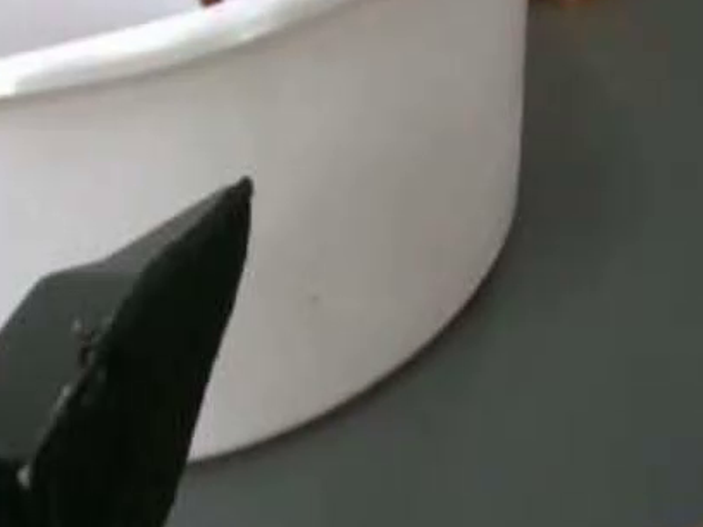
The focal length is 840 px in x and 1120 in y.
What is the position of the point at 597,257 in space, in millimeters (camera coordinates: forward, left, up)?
(243, -74, 1)

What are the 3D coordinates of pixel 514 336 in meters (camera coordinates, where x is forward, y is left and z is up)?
(0.227, -0.045, -0.015)

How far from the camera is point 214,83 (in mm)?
164

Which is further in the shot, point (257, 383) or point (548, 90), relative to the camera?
point (548, 90)

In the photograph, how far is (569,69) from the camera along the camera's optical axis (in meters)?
0.338

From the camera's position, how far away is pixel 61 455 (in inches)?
3.37

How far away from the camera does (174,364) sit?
10.8 cm

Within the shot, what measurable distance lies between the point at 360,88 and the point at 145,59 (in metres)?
0.044

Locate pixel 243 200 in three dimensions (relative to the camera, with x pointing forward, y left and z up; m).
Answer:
(0.127, 0.015, 0.007)

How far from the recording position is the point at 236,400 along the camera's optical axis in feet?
0.679

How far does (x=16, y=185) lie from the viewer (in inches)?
6.77

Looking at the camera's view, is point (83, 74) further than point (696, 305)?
No

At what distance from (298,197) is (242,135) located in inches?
0.71

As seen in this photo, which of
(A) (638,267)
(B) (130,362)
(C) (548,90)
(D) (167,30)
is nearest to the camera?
(B) (130,362)

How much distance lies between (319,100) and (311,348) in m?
0.051

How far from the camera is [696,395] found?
19.4 cm

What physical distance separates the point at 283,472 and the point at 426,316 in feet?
0.155

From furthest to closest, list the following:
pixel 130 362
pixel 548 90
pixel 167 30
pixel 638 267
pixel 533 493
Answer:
pixel 548 90 > pixel 638 267 > pixel 533 493 > pixel 167 30 > pixel 130 362

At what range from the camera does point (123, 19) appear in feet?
1.138

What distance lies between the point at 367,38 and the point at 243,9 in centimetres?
2.8

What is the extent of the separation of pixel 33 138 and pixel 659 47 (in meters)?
0.260

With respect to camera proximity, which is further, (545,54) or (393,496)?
(545,54)

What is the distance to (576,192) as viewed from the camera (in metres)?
0.271
